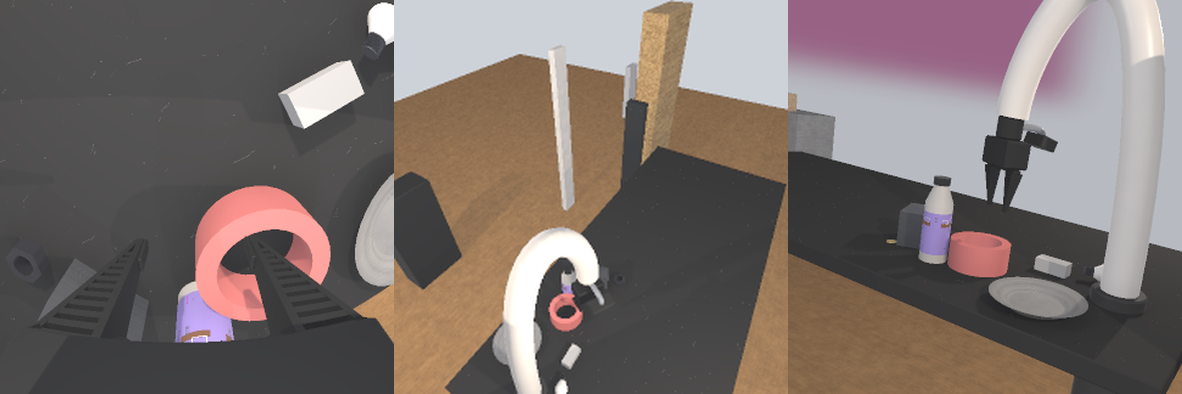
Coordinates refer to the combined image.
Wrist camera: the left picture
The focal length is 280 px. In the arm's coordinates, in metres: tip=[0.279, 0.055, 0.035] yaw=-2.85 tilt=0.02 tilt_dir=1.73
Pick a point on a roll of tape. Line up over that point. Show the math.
Roll of tape: at (243, 221)
Spot straight below the gripper: (194, 183)
Error right in the image ≈ 0.032 m
Error up in the image ≈ -0.012 m
Image right, in the arm's axes = (cos(yaw), sin(yaw)) = (cos(-2.85), sin(-2.85)) = (-0.958, -0.287)
Image up, in the arm's axes = (-sin(yaw), cos(yaw)) = (0.287, -0.958)
Move = error right * image right + error up * image up = 0.032 * (-0.958, -0.287) + (-0.012) * (0.287, -0.958) = (-0.034, 0.002) m
Target = tip + move = (0.279, 0.055) + (-0.034, 0.002) = (0.245, 0.057) m
Distance to move = sqrt((-0.034)^2 + 0.002^2) = 0.034 m
Lined up already (within 0.02 m)? 0.034 >= 0.02, so no
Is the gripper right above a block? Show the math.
Block: at (321, 94)
Spot straight below the gripper: (194, 183)
Error right in the image ≈ 0.095 m
Error up in the image ≈ 0.073 m
Image right, in the arm's axes = (cos(yaw), sin(yaw)) = (cos(-2.85), sin(-2.85)) = (-0.958, -0.287)
Image up, in the arm's axes = (-sin(yaw), cos(yaw)) = (0.287, -0.958)
Move = error right * image right + error up * image up = 0.095 * (-0.958, -0.287) + 0.073 * (0.287, -0.958) = (-0.070, -0.097) m
Target = tip + move = (0.279, 0.055) + (-0.070, -0.097) = (0.209, -0.042) m
Distance to move = sqrt((-0.070)^2 + (-0.097)^2) = 0.120 m
Lined up (within 0.02 m)? 0.120 >= 0.02, so no
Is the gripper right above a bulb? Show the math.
Bulb: at (382, 28)
Spot straight below the gripper: (194, 183)
Error right in the image ≈ 0.153 m
Error up in the image ≈ 0.131 m
Image right, in the arm's axes = (cos(yaw), sin(yaw)) = (cos(-2.85), sin(-2.85)) = (-0.958, -0.287)
Image up, in the arm's axes = (-sin(yaw), cos(yaw)) = (0.287, -0.958)
Move = error right * image right + error up * image up = 0.153 * (-0.958, -0.287) + 0.131 * (0.287, -0.958) = (-0.109, -0.169) m
Target = tip + move = (0.279, 0.055) + (-0.109, -0.169) = (0.170, -0.114) m
Distance to move = sqrt((-0.109)^2 + (-0.169)^2) = 0.201 m
Lined up (within 0.02 m)? 0.201 >= 0.02, so no
